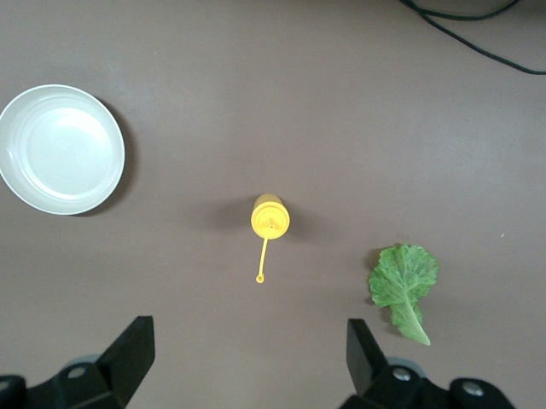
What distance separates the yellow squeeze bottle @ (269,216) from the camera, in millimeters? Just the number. 399
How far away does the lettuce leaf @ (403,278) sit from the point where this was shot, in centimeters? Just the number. 55.0
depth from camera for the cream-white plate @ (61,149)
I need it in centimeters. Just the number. 52.5
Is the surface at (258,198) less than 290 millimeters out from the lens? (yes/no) No.
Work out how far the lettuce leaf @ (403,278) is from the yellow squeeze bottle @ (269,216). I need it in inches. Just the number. 11.4
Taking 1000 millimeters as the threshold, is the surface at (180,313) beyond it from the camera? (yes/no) No.
